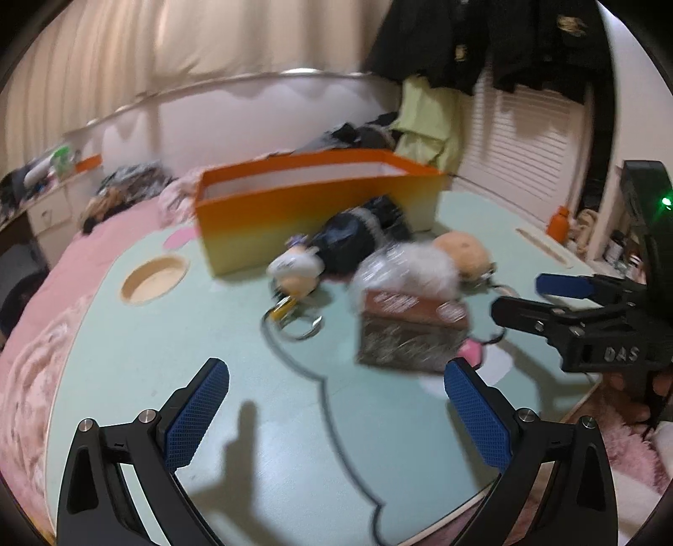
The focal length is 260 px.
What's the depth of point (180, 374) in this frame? 12.9 cm.
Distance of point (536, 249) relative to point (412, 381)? The distance is about 26.4 cm.
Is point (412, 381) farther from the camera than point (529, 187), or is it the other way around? Point (529, 187) is farther.
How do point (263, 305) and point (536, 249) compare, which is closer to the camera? I'd say point (263, 305).
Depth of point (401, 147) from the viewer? 111.8 cm or so.
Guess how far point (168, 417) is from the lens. 6.2 cm from the camera.
